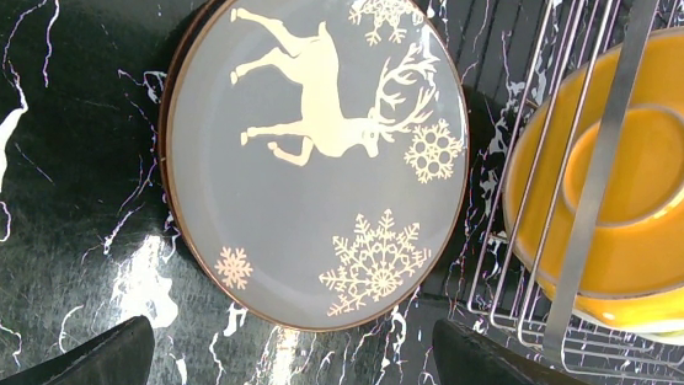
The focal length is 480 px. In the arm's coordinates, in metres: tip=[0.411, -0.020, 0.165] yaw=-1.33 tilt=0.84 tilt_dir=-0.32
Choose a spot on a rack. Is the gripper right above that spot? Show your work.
Rack: at (657, 1)
Spot straight below the gripper: (162, 255)
Error right in the picture ≈ 0.270 m
Error up in the picture ≈ 0.153 m
Picture right, in the arm's axes = (cos(yaw), sin(yaw)) = (cos(-1.33), sin(-1.33)) = (0.238, -0.971)
Picture up, in the arm's axes = (-sin(yaw), cos(yaw)) = (0.971, 0.238)
Move = error right × picture right + error up × picture up = 0.270 × (0.238, -0.971) + 0.153 × (0.971, 0.238) = (0.213, -0.226) m
Goal = tip + move = (0.411, -0.020) + (0.213, -0.226) = (0.624, -0.246) m
Length of the move = √(0.213² + (-0.226)²) = 0.311 m
Lined up (within 0.02 m)? 0.311 ≥ 0.02, so no
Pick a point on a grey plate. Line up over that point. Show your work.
Grey plate: at (315, 144)
Spot straight below the gripper: (162, 255)
Error right in the picture ≈ 0.090 m
Error up in the picture ≈ 0.065 m
Picture right, in the arm's axes = (cos(yaw), sin(yaw)) = (cos(-1.33), sin(-1.33)) = (0.238, -0.971)
Picture up, in the arm's axes = (-sin(yaw), cos(yaw)) = (0.971, 0.238)
Move = error right × picture right + error up × picture up = 0.090 × (0.238, -0.971) + 0.065 × (0.971, 0.238) = (0.085, -0.072) m
Goal = tip + move = (0.411, -0.020) + (0.085, -0.072) = (0.496, -0.092) m
Length of the move = √(0.085² + (-0.072)²) = 0.111 m
Lined up before moving (within 0.02 m)? 0.111 ≥ 0.02, so no
